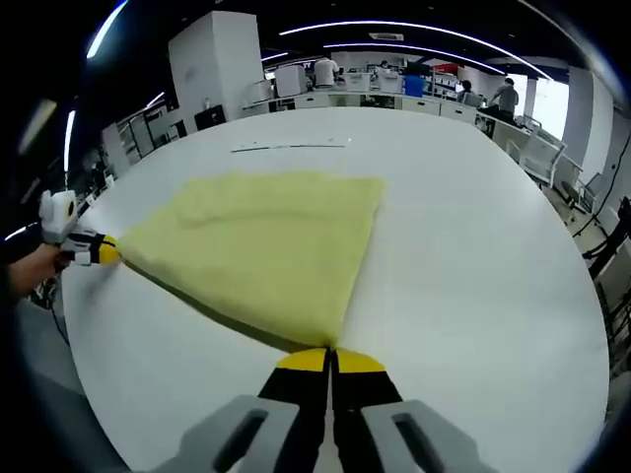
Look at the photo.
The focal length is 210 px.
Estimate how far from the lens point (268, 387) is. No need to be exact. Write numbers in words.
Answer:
Seven centimetres.
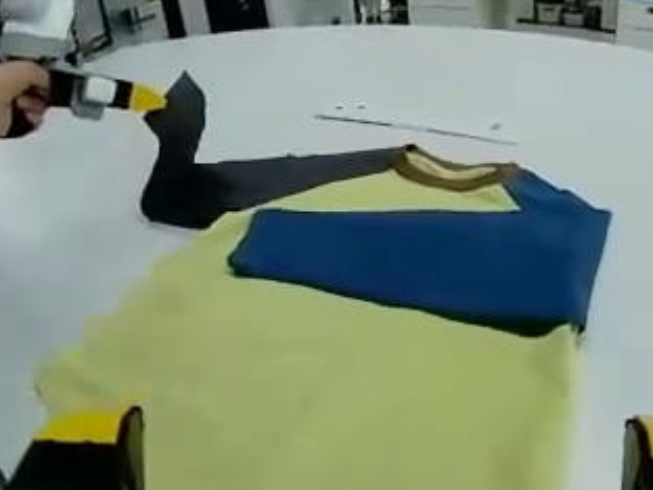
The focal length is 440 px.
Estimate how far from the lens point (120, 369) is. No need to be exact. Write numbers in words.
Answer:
Thirty centimetres.
